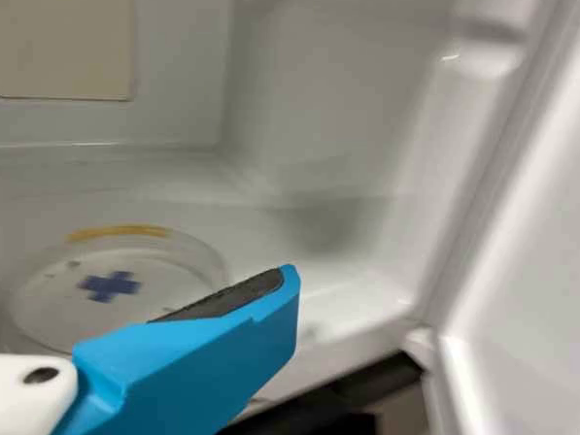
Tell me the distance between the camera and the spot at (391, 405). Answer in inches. 10
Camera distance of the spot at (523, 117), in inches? 8
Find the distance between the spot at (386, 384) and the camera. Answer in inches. 10
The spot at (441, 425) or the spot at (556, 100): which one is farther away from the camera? spot at (441, 425)
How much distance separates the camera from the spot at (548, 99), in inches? 7
